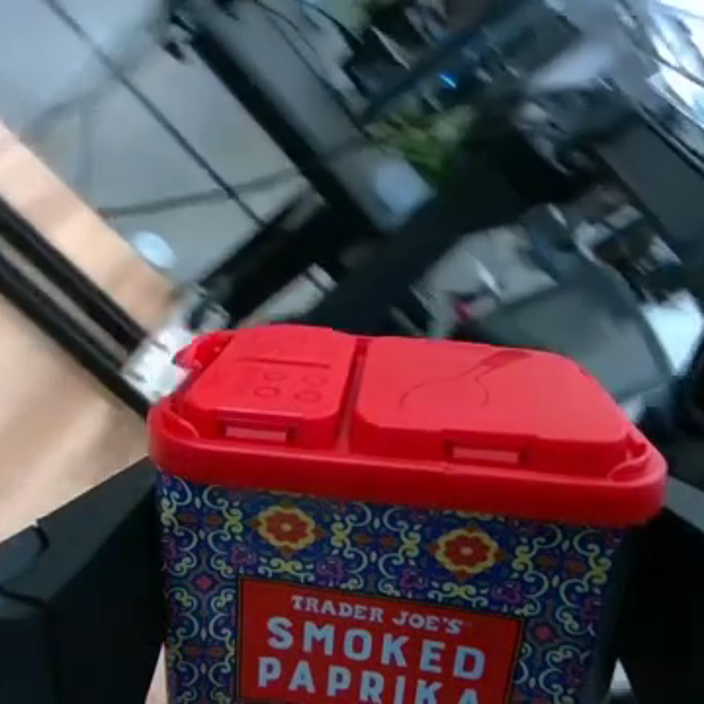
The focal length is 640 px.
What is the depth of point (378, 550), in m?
0.078
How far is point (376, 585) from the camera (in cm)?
7.9
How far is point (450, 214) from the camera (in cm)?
47.7
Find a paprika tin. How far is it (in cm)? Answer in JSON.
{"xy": [405, 513], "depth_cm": 7.6}
